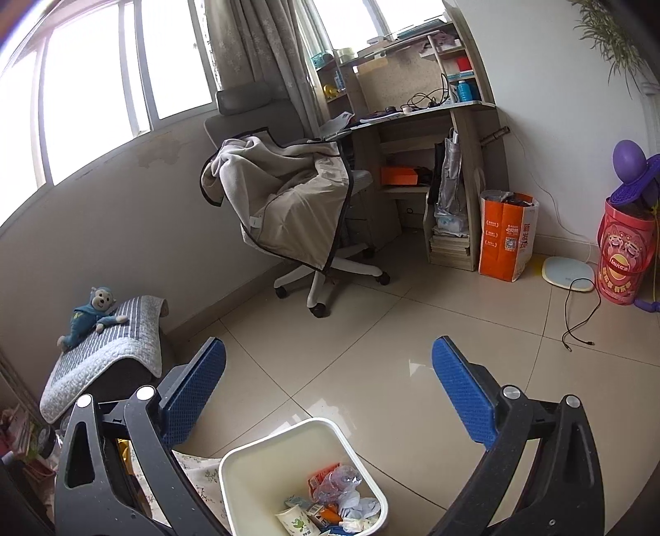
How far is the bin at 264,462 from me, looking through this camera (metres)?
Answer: 0.340 m
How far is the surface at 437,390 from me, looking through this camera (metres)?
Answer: 0.598 m
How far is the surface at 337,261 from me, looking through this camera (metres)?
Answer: 1.186 m
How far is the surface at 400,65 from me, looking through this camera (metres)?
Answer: 1.034 m
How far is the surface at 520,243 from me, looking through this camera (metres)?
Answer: 0.762 m
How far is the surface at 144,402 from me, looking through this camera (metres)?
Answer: 0.058 m
